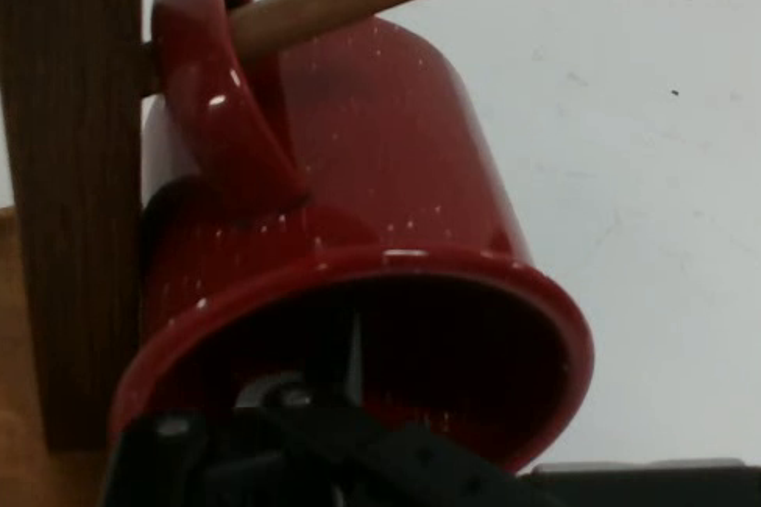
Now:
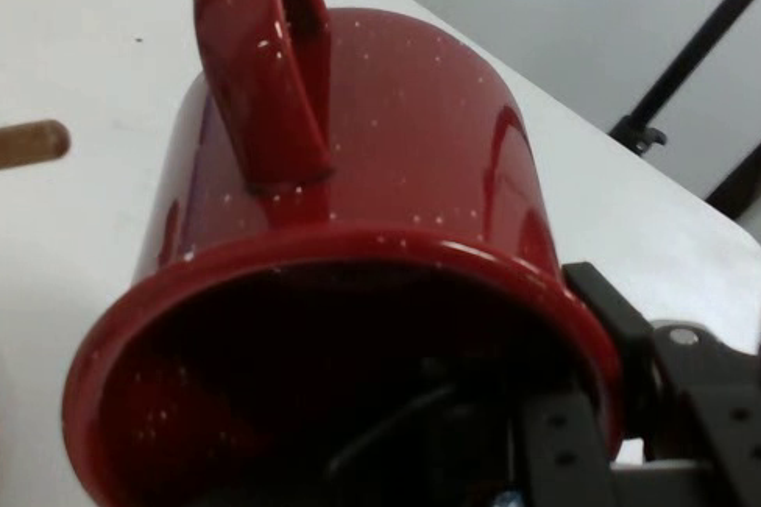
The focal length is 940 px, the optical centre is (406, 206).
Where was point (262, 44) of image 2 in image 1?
moved
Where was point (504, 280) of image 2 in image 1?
moved
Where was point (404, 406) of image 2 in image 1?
moved
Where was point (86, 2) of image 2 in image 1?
out of view
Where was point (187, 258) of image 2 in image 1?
moved
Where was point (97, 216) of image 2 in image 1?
hidden
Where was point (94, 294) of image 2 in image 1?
hidden
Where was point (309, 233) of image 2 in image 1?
moved
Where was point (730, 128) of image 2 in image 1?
out of view
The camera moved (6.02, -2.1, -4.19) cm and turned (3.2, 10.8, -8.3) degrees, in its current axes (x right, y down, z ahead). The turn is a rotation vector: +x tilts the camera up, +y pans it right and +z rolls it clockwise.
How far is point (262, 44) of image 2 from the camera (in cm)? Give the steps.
Match in image 1: it moved, so can't triangulate
Depth by eye ≈ 13.1 cm
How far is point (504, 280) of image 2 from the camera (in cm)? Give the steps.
Match in image 1: it moved, so can't triangulate
Depth by eye ≈ 13.4 cm
